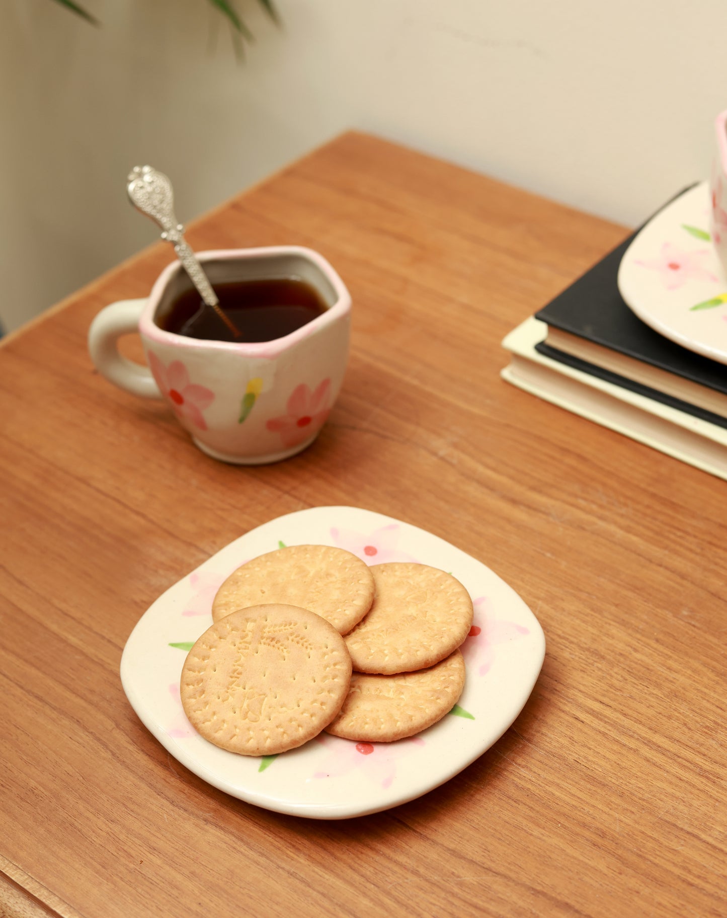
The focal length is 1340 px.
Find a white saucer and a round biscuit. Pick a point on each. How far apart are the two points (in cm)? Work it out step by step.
White saucer: at (334, 756), depth ≈ 48.9 cm
Round biscuit: at (264, 679), depth ≈ 49.1 cm
Gap across the image ≈ 3.8 cm
Depth gap = 49.1 − 48.9 = 0.2 cm
Straight-line distance = √(gap across the image² + depth gap²) = √(3.8² + 0.2²) = 3.8 cm
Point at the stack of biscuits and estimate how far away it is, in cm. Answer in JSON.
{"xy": [327, 653], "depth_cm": 49.3}
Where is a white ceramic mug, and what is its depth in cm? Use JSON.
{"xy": [235, 375], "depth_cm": 57.3}
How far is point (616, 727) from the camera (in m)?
0.521
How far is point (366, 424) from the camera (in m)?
0.655
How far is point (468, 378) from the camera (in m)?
0.680
